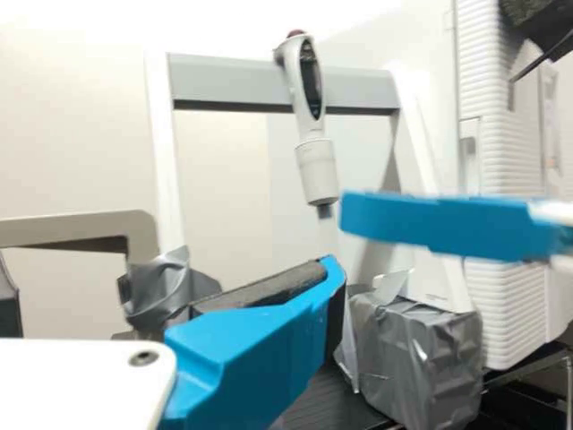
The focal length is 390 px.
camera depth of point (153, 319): 11.7in
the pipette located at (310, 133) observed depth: 14.5in
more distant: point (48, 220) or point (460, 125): point (460, 125)
